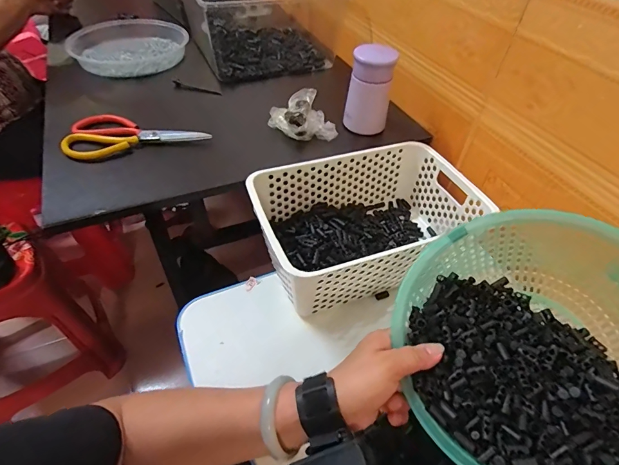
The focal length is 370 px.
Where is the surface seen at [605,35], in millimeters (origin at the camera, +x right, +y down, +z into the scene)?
(300, -199, 378)

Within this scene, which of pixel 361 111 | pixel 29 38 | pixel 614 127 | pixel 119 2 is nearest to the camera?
pixel 614 127

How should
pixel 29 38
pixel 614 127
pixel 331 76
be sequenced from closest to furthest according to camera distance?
pixel 614 127 → pixel 331 76 → pixel 29 38

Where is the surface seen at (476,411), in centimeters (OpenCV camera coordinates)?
(14.0, 15.0, 31.2)

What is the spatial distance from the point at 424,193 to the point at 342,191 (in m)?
0.140

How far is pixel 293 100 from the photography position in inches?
24.81

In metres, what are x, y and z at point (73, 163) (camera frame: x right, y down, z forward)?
(-0.347, -0.102, 0.547)

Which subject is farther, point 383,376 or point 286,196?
point 286,196

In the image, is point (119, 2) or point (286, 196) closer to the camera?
point (286, 196)

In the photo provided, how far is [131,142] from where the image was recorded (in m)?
0.570

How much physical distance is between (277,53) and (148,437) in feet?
2.433

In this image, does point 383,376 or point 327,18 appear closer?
point 383,376

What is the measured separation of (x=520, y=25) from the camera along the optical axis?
46.1 centimetres

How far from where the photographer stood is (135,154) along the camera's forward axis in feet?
1.863

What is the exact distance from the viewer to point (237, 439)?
331 millimetres

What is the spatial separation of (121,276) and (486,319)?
1.229 meters

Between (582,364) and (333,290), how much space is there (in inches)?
10.13

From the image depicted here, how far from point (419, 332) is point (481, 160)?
33.9cm

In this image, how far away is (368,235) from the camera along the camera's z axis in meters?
0.579

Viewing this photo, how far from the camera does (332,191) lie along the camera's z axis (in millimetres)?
611

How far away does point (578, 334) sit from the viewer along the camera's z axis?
14.44 inches

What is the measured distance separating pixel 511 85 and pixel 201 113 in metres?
0.524

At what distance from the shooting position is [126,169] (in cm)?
53.9
